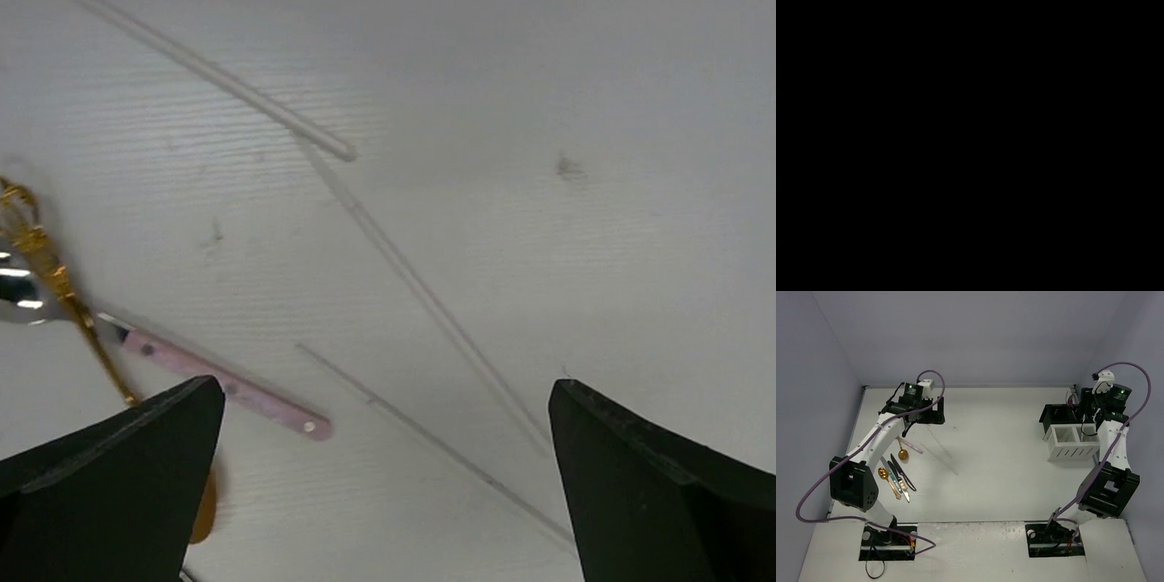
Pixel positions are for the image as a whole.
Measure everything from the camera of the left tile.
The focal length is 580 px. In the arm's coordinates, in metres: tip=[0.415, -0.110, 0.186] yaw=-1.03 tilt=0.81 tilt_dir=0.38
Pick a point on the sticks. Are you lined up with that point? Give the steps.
Sticks: pixel (425, 302)
Going straight down, the gripper lands at: (345, 329)
Gap right in the picture ≈ 0.044 m
Gap up in the picture ≈ 0.015 m
Picture right, in the arm's axes = (cos(yaw), sin(yaw)) = (cos(-1.03), sin(-1.03)) = (0.515, -0.857)
Picture up, in the arm's axes = (-sin(yaw), cos(yaw)) = (0.857, 0.515)
Move = gap right × picture right + gap up × picture up = 0.044 × (0.515, -0.857) + 0.015 × (0.857, 0.515) = (0.036, -0.030) m
New position = tip + move = (0.415, -0.110) + (0.036, -0.030) = (0.451, -0.140) m
Distance to move = √(0.036² + (-0.030)²) = 0.047 m
Lined up (within 0.02 m)? 0.047 ≥ 0.02, so no
